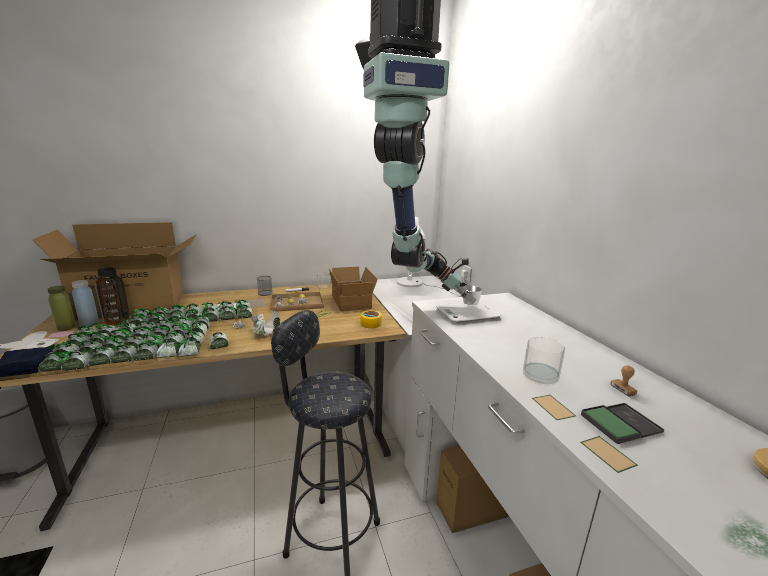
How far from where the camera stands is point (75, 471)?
6.103 feet

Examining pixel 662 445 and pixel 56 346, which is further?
pixel 56 346

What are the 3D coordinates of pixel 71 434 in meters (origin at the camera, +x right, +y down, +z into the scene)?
(-1.749, 0.820, 2.141)

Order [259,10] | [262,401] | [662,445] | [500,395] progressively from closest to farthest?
[662,445]
[500,395]
[259,10]
[262,401]

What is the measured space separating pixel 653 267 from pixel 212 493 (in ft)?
6.62

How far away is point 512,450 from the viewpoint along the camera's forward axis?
1.06 m

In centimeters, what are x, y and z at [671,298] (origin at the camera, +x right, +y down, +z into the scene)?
(82.6, 3.0, 109.9)

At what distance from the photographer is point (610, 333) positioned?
130.4 centimetres

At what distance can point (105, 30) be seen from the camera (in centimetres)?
171.6

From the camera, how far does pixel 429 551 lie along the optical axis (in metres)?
1.56

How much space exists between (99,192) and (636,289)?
2.36 metres

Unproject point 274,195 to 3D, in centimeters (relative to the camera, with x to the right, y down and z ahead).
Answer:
(-61.7, -52.1, 215.4)

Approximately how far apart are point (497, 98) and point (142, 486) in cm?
249.5

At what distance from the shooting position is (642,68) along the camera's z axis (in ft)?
3.71

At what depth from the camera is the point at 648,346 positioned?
3.862ft

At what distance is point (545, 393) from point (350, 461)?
130.4 cm

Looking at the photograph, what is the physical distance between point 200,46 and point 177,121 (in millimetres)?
368

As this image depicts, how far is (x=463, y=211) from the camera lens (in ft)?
7.16

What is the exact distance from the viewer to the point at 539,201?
1586 millimetres

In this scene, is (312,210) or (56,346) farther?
(312,210)

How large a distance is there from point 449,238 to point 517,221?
66.7 cm

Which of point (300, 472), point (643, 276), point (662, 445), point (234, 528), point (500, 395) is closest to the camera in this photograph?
point (662, 445)

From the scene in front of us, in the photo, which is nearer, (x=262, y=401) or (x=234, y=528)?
(x=234, y=528)
